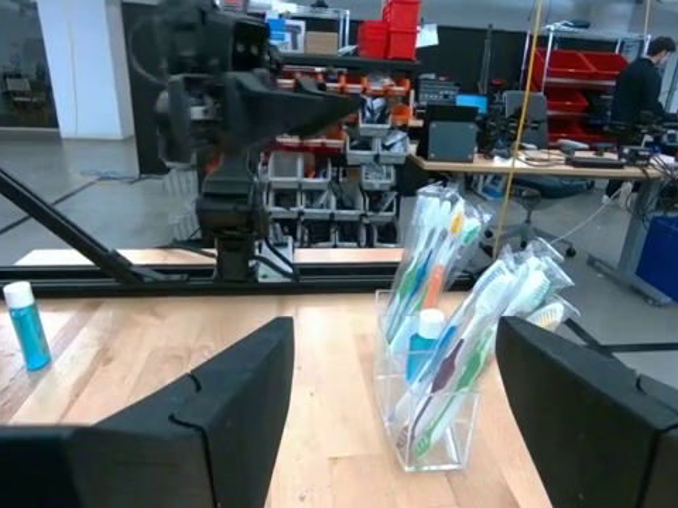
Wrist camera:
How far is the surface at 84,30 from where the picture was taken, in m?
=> I'd estimate 4.666 m.
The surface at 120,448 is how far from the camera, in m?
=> Around 0.041 m.
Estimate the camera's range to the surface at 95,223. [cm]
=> The depth is 316.6 cm.
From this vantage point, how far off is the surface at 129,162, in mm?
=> About 4500 mm from the camera.
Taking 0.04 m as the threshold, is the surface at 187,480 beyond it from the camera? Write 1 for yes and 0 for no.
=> 1
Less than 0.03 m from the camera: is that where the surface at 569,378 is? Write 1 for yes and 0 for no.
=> 0
